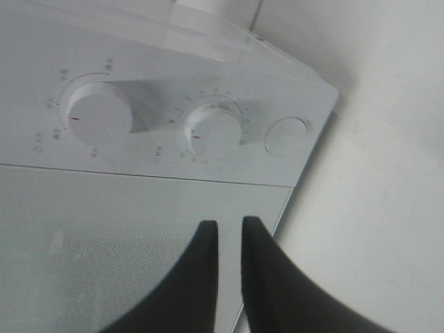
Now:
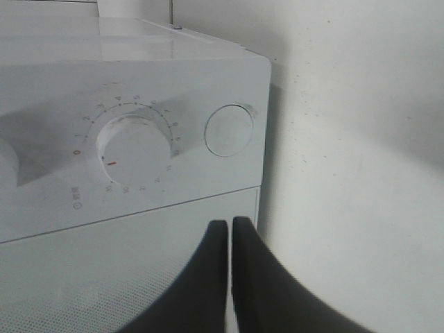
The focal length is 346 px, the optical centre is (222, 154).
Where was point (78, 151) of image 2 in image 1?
[172, 121]
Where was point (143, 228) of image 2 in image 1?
[195, 193]
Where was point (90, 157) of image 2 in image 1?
[179, 127]
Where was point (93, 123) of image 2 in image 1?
[191, 103]
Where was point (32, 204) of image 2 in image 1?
[127, 150]
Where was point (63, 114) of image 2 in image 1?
[173, 90]
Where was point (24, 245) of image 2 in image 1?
[109, 178]
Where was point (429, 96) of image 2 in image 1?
out of view
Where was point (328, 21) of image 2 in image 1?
[396, 77]
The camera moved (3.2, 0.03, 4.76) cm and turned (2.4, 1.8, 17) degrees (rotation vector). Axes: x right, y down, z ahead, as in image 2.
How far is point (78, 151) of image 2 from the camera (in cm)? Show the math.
Same point in image 1: (172, 121)
Lens distortion: small
Corrected for the turn = (172, 121) rotated by (-2.4, -1.8, -17) degrees = (156, 153)
Parallax in x = 156 - 78 = 78 px
Pixels from centre = 156 - 222 = -66 px
Depth = (focal length * move right - pixels from centre * move ahead) / parallax = (346 * 3.2 - (-66) * 4.76) / 78 = (1107.2 - (-314.16)) / 78 = 1421.36 / 78 = 18.2 cm
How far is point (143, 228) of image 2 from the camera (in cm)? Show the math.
Same point in image 1: (195, 193)
Lens distortion: small
Corrected for the turn = (195, 193) rotated by (-2.4, -1.8, -17) degrees = (199, 216)
Parallax in x = 199 - 143 = 56 px
Pixels from centre = 199 - 222 = -23 px
Depth = (focal length * move right - pixels from centre * move ahead) / parallax = (346 * 3.2 - (-23) * 4.76) / 56 = (1107.2 - (-109.48)) / 56 = 1216.68 / 56 = 21.7 cm
